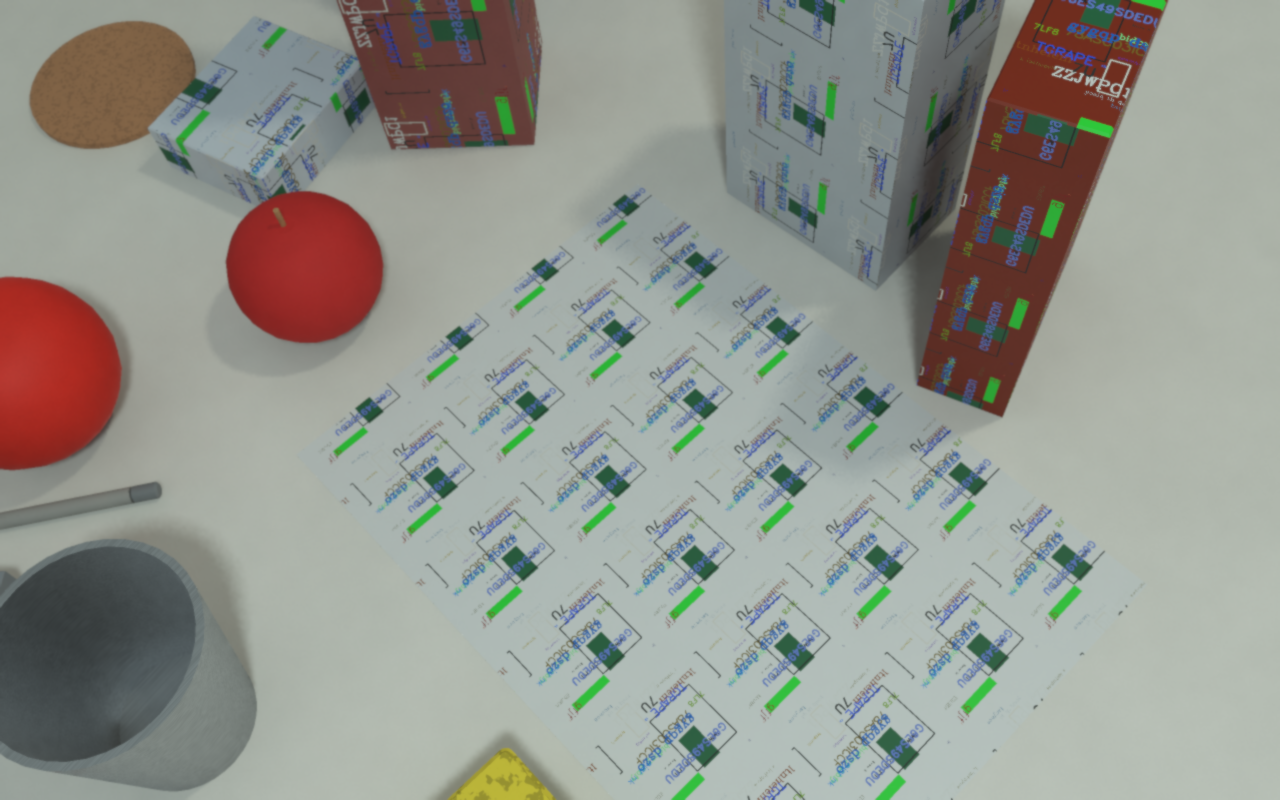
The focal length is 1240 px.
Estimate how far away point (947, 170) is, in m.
0.550
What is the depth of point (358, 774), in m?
0.483
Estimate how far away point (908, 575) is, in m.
0.506
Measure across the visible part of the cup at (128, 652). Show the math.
Actual size: about 8.4 cm
Edge pixels: (128, 540), (128, 784)
Apparent size = 784 - 540 = 244 px
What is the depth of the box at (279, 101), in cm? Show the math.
Actual size: about 9.4 cm
Edge pixels: (204, 181), (331, 47)
Apparent size = sqrt((331 - 204)^2 + (181 - 47)^2) = 185 px
Depth = focal length * actual size / apparent size = 1240 * 9.4 / 185 = 63.0 cm
